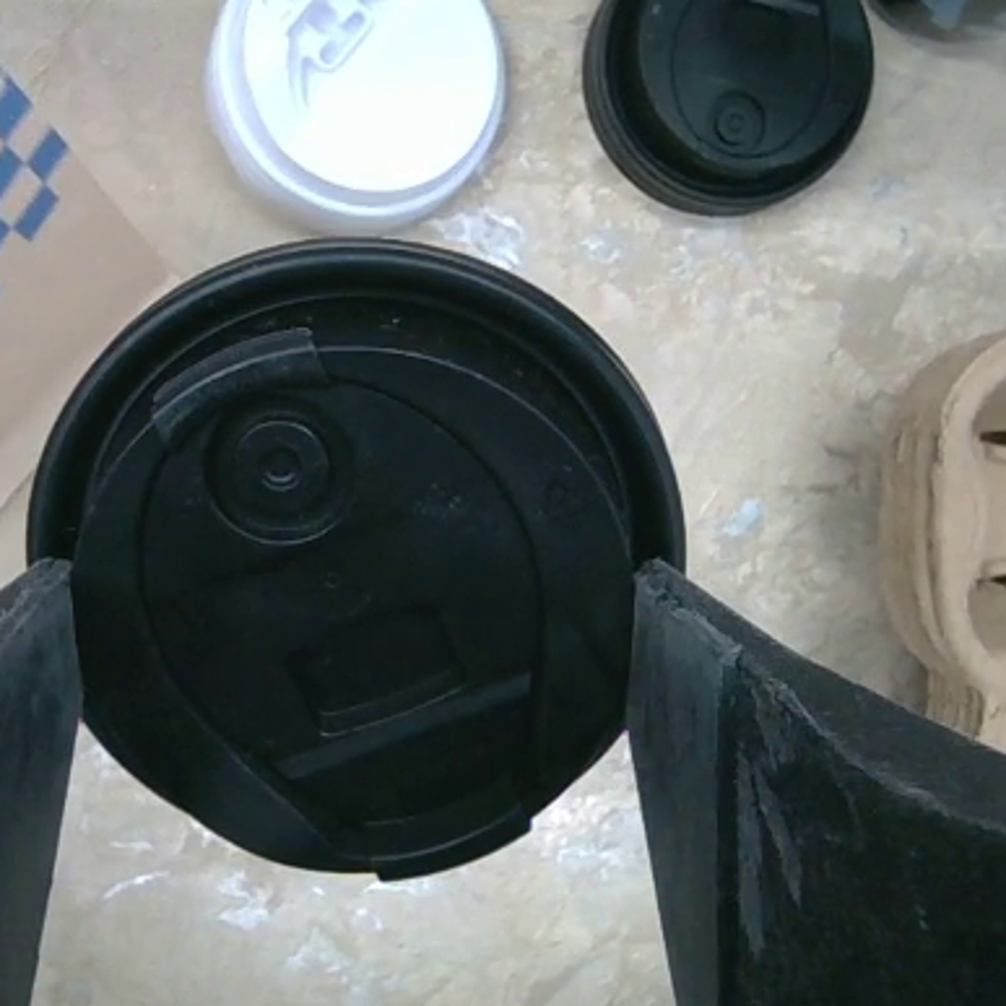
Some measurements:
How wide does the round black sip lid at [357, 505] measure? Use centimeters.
I'd put it at 7.9 cm.
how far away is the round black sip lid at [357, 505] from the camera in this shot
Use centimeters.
It's roughly 13.8 cm from the lens.
